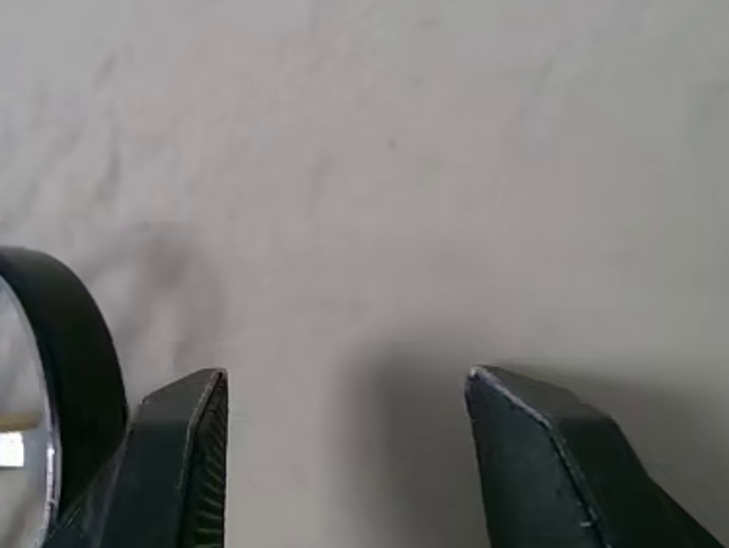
How much distance separates the camera from the surface at x=501, y=238? Measure in millimetres. No need to be exact. Number only. 115
How much distance separates the camera from the surface at x=295, y=96? Measure in millimetres. No need to be exact. Number only. 155
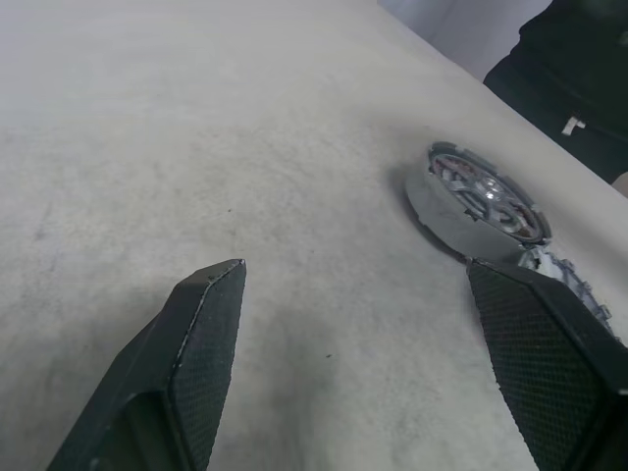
How much distance separates the camera from the surface at x=278, y=76? Measure in millimetres. No need to be exact. Number only. 235
How much distance separates the camera from the surface at x=349, y=293? Measure in millimetres. No need to be exact. Number only. 137
